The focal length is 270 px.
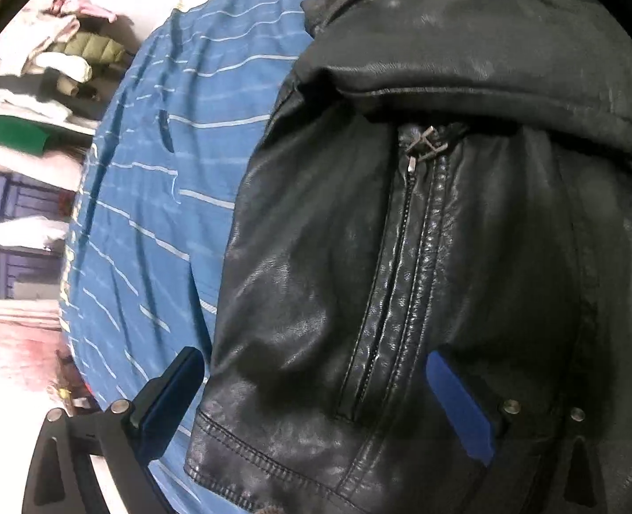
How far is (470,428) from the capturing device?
0.196 feet

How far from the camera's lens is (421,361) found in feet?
0.338

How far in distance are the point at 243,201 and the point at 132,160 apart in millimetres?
280

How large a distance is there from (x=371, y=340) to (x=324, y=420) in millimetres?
44

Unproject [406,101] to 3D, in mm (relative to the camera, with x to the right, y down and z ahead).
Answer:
(39, -68, 101)

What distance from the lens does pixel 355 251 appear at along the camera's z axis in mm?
117

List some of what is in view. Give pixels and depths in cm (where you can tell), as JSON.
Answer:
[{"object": "pale floor", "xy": [6, 349]}, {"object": "blue striped bedsheet", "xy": [148, 216], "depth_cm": 24.4}, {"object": "black leather jacket", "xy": [422, 243], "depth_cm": 11.0}]

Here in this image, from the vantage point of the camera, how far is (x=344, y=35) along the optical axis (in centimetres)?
10.3

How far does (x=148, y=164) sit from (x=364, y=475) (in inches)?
13.47

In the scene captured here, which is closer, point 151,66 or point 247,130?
point 247,130

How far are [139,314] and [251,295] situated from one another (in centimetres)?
20.5

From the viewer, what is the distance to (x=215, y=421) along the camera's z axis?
11.8 centimetres

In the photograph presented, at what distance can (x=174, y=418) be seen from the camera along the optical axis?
0.240 ft

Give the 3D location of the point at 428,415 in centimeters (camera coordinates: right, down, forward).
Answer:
(4.9, 6.8, 9.6)

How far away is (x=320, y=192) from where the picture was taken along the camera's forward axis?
4.87 inches

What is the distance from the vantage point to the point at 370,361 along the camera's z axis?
110 millimetres

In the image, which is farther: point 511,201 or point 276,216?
point 276,216

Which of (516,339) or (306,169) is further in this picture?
(306,169)
